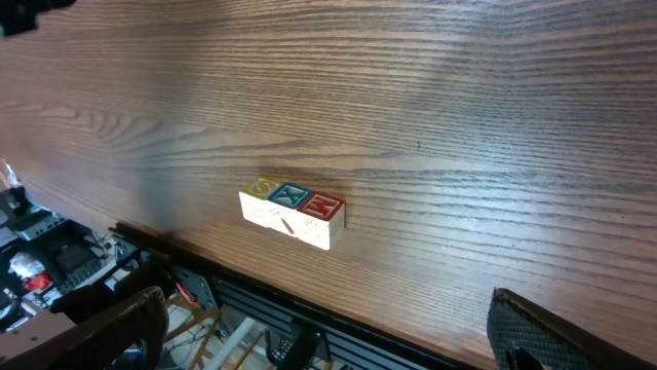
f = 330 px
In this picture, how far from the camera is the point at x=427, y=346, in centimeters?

Around 31.4 centimeters.

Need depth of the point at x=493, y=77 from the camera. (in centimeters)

Close to 17.3 centimeters.

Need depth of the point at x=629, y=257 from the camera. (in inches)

Depth: 7.2 inches.

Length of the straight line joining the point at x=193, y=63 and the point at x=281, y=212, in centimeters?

approx 14.6 centimeters

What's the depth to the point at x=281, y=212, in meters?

Roughly 0.273 meters.

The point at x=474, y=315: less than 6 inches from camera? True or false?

False.

